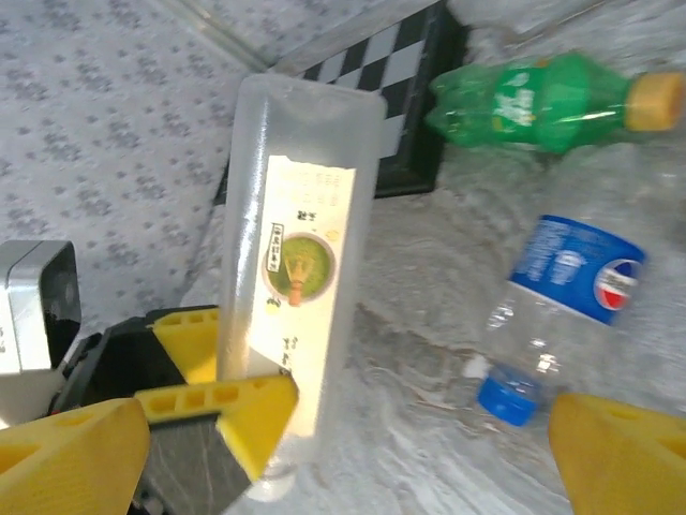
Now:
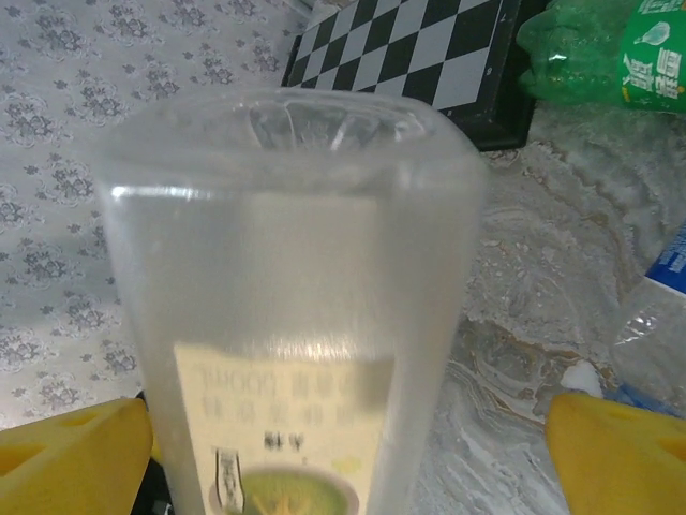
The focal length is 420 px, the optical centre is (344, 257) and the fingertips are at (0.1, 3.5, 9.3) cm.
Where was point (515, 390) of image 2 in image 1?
[430, 385]
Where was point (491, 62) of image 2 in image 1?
[406, 125]
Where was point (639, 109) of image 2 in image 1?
[509, 150]
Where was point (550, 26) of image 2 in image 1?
[451, 85]
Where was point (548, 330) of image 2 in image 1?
[453, 334]
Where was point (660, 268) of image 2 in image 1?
[515, 273]
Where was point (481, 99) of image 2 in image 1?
[400, 152]
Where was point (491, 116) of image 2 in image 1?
[407, 164]
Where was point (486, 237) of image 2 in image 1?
[405, 263]
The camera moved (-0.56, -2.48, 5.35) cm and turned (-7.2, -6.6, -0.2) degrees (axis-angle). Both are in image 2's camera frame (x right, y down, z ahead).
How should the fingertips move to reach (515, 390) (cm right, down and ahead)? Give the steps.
In image 1: (430, 385)
Lens distortion: small
Corrected for the turn = (430, 385) rotated by (7.2, 6.6, 0.2) degrees = (478, 332)
Disparity in y = 332 − 390 = -58 px
Pixels from centre = 332 − 257 = 75 px
Depth = (focal length × move down − pixels from centre × move ahead) / disparity = (420 × (-2.48) − 75 × 5.35) / (-58) = (-1041.6 − 401.25) / (-58) = -1442.85 / (-58) = 24.9 cm
Right of the camera = (x − centre x) × depth / focal length = (515 − 344) × 24.9 / 420 = 10.1 cm
Down from the camera = (y − centre y) × depth / focal length = (390 − 257) × 24.9 / 420 = 7.9 cm
From the fingertips = (right, down, depth) − fingertips = (10.1, 7.9, 24.9) − (0.1, 3.5, 9.3) = (10.0, 4.4, 15.6) cm
Between the fingers? no
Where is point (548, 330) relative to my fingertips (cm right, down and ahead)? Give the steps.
In image 1: (453, 334)
Lens distortion: small
Corrected for the turn = (453, 334) rotated by (7.2, 6.6, 0.2) degrees = (504, 283)
Disparity in y = 283 − 330 = -47 px
Pixels from centre = 283 − 257 = 26 px
Depth = (focal length × move down − pixels from centre × move ahead) / disparity = (420 × (-2.48) − 26 × 5.35) / (-47) = (-1041.6 − 139.1) / (-47) = -1180.7 / (-47) = 25.1 cm
Right of the camera = (x − centre x) × depth / focal length = (548 − 344) × 25.1 / 420 = 12.2 cm
Down from the camera = (y − centre y) × depth / focal length = (330 − 257) × 25.1 / 420 = 4.4 cm
From the fingertips = (right, down, depth) − fingertips = (12.2, 4.4, 25.1) − (0.1, 3.5, 9.3) = (12.1, 0.9, 15.8) cm
Between the fingers? no
